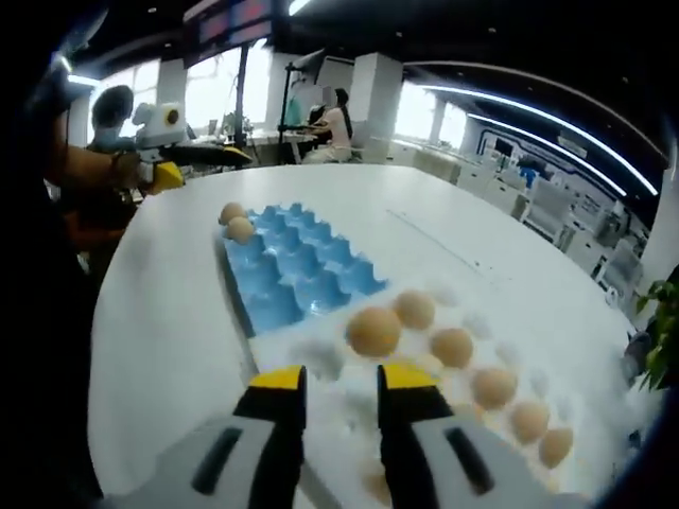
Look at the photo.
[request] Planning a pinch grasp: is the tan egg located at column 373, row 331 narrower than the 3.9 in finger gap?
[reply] Yes.
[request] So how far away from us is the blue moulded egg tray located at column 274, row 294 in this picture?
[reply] About 20.0 cm from the camera.
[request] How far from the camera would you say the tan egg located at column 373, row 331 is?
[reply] About 15.5 cm.
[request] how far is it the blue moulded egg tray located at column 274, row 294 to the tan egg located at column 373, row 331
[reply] Approximately 9.9 cm.
